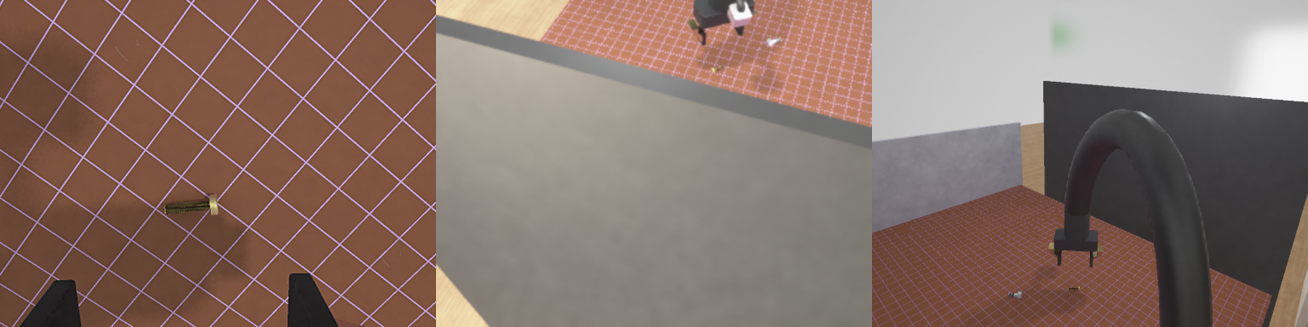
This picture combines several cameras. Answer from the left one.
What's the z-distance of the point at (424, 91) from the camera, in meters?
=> 0.189 meters.
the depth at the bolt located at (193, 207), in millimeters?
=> 194 millimeters.
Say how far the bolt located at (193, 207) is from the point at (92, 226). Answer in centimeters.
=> 6.3 centimeters.
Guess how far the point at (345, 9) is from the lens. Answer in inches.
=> 7.0 inches.
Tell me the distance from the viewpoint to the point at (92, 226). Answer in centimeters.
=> 20.4 centimeters.
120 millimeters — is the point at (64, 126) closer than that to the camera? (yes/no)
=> No.
